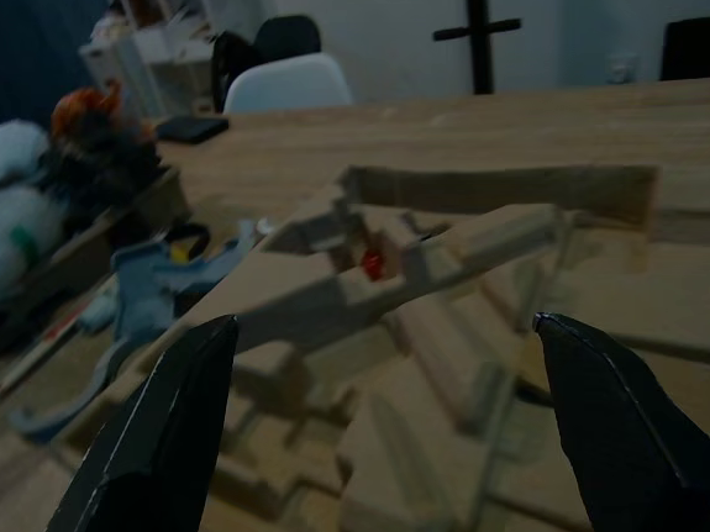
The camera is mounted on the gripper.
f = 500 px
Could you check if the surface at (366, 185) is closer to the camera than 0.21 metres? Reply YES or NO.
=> NO
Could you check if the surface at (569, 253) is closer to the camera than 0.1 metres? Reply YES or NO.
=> NO
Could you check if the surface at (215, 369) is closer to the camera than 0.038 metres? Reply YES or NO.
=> NO
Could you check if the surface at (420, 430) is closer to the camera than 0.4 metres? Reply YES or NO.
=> YES
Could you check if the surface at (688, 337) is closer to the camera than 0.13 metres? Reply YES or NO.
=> NO
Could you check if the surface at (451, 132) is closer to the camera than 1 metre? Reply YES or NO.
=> YES
